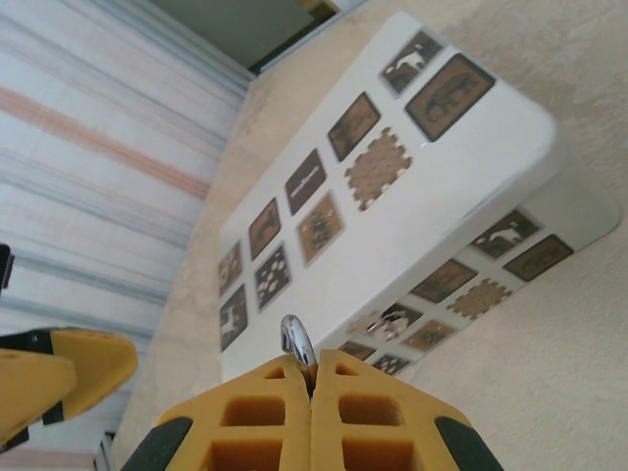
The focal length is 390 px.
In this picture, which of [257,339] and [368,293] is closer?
[368,293]

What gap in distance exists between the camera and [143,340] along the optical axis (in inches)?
28.33

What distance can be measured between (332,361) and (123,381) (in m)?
0.220

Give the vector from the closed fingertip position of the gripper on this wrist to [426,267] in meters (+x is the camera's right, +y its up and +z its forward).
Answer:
(0.051, 0.018, 0.081)

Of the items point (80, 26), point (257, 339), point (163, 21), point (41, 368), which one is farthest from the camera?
point (163, 21)

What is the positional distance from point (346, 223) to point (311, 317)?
0.056 m

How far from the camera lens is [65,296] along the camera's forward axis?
0.648 meters

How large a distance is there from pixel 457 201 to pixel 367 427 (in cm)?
12.4

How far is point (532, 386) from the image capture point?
0.633 ft

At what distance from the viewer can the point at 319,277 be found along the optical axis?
222 mm

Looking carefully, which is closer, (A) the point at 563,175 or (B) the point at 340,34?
(A) the point at 563,175

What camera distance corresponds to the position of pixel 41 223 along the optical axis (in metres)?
0.629

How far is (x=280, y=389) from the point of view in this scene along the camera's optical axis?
7.4 cm

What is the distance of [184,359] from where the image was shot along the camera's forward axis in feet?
1.738

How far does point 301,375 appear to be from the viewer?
80 mm

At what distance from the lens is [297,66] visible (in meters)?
0.605

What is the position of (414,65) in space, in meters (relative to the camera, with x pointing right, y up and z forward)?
(0.060, 0.097, 0.223)

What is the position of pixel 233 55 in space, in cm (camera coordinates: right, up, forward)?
(-16.3, 36.7, 79.5)

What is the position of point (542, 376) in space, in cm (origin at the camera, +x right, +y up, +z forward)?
(11.5, -7.1, 19.1)

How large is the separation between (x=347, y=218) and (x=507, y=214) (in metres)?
0.084

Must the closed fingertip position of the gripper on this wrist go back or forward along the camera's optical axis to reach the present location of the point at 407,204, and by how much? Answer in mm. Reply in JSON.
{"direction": "forward", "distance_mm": 93}

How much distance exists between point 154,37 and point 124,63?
0.078 meters

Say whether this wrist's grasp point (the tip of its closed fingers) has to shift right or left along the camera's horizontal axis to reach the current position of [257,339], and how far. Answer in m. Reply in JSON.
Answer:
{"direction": "left", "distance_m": 0.036}

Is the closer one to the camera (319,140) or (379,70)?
(379,70)

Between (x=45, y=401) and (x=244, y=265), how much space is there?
0.150 m

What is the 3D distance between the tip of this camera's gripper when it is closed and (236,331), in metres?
0.190

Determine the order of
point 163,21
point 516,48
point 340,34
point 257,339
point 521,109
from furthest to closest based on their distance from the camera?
point 163,21
point 340,34
point 516,48
point 257,339
point 521,109
